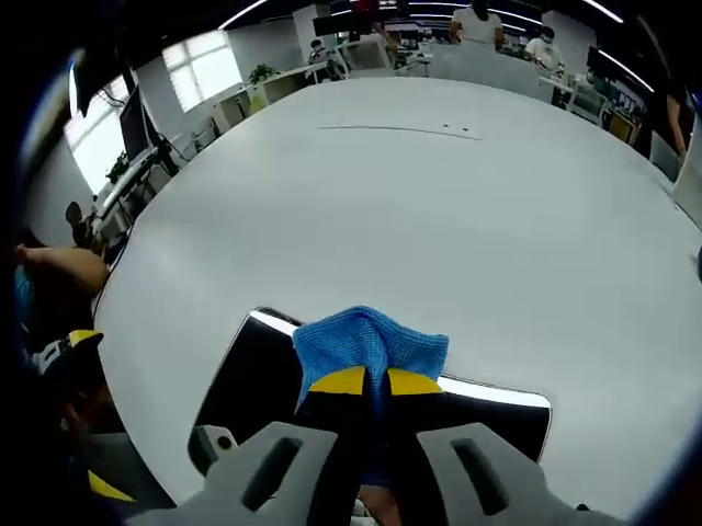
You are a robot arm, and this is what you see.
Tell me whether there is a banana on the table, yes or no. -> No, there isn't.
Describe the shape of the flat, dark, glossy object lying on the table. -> It is rectangular with rounded corners.
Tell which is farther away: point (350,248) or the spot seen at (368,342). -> Point (350,248).
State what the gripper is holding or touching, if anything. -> The gripper is pinching a blue cloth.
